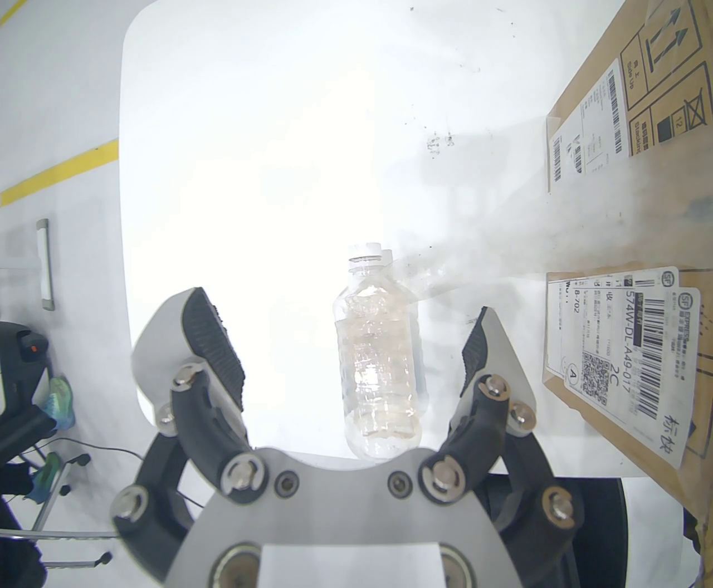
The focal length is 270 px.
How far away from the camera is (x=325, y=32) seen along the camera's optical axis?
259mm

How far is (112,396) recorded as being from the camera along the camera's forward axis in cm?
119.5

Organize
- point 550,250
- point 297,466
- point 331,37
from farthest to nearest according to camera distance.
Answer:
point 331,37 > point 550,250 > point 297,466

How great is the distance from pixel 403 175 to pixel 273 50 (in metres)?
0.204

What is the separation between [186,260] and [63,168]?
164.9cm

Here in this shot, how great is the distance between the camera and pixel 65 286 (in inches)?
49.02

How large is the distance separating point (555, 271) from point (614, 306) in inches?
3.23

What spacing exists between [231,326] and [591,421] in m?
0.330

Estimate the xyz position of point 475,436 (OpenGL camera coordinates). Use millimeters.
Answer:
(35, -38, -71)

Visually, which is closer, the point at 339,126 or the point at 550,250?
the point at 550,250

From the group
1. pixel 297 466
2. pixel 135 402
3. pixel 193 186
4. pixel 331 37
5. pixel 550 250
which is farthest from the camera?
pixel 135 402

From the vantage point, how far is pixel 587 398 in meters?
0.163

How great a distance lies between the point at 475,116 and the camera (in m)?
0.231

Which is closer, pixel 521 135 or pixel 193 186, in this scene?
pixel 521 135

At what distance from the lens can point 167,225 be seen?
1.058 ft

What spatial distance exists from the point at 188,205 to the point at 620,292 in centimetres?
39.7

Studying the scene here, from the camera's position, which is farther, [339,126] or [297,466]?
[339,126]

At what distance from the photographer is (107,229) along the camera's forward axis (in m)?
1.148

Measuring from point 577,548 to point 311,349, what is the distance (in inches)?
30.69

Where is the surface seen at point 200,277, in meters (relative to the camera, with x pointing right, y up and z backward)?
(-0.175, 0.023, -0.315)

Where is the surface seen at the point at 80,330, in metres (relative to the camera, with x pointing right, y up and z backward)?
(-1.311, -0.164, -1.229)

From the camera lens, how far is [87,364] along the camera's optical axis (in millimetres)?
1231

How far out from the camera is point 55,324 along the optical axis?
4.206 feet
